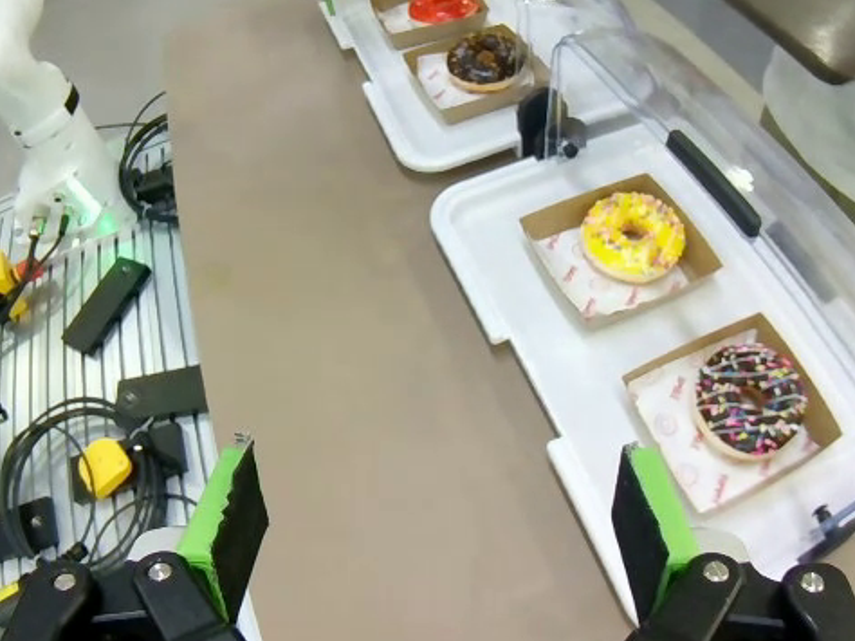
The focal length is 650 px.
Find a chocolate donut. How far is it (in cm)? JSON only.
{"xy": [486, 58], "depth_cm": 75.5}
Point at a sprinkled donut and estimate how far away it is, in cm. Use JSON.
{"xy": [751, 389], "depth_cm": 45.2}
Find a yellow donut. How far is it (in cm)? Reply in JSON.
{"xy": [634, 235], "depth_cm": 57.0}
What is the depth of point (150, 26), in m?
2.707
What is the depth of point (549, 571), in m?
0.441
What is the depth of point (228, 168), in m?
0.753
